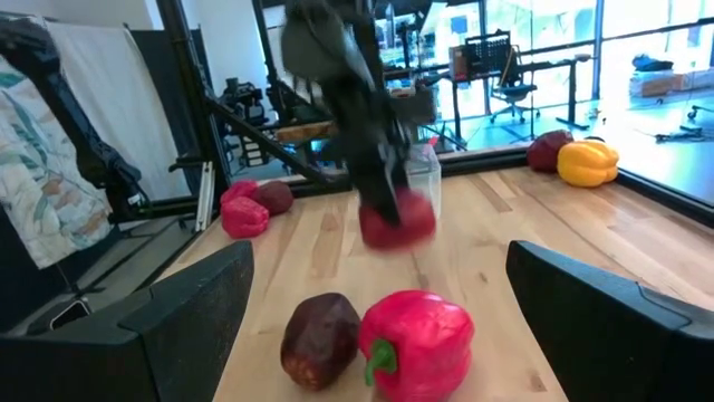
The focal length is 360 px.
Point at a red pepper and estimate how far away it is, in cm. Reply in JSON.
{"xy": [415, 328], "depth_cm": 24.6}
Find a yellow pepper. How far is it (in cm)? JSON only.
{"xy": [588, 158], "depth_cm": 57.2}
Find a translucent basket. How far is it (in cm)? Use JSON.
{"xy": [422, 165], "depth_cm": 53.1}
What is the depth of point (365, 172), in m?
0.350
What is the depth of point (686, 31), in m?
3.551
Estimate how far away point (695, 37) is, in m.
3.543
